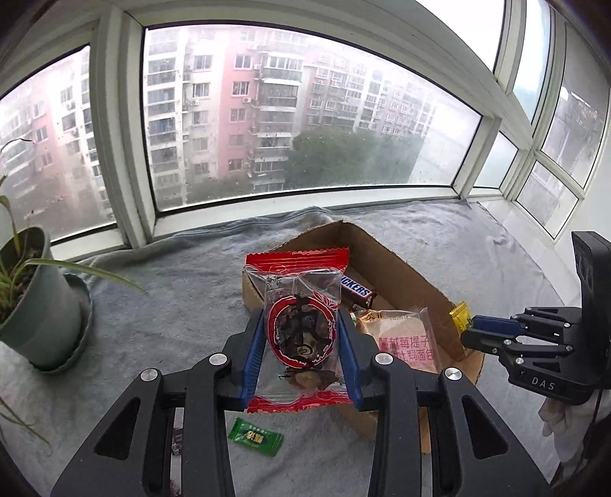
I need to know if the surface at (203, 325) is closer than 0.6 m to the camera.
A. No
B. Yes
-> B
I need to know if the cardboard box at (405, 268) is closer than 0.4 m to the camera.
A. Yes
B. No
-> A
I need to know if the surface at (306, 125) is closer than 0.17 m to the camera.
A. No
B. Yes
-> A
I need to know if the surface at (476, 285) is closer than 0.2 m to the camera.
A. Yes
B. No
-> B
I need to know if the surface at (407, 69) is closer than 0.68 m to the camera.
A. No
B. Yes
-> B
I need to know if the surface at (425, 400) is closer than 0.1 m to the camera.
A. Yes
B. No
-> A
